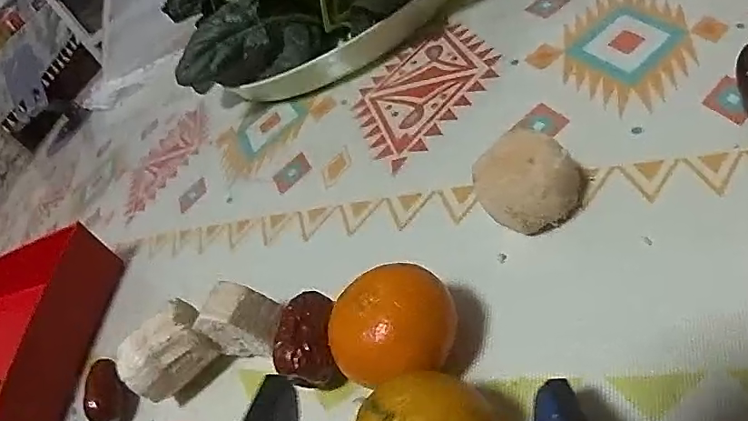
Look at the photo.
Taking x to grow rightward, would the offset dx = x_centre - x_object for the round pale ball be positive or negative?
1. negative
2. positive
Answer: 1.
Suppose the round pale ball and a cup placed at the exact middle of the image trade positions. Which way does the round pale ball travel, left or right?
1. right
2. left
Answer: 2.
